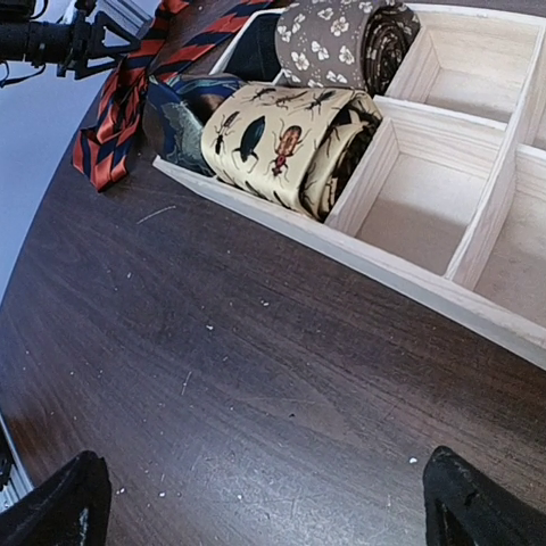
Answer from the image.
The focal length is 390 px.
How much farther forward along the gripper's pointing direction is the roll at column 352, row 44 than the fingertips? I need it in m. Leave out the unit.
0.138
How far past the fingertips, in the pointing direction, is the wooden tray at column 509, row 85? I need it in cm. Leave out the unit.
15.2
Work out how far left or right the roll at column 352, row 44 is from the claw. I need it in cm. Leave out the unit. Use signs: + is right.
+4.5
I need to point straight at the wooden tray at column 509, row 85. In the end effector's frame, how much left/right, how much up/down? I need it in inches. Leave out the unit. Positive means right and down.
+6.0, -4.6
